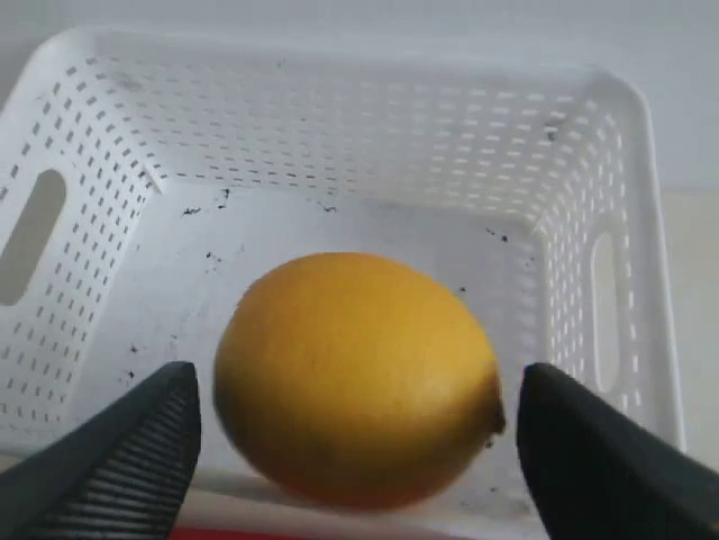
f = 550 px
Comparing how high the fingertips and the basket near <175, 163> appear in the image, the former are lower.
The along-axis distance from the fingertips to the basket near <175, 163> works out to 16.5 cm.
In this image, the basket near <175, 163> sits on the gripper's left.
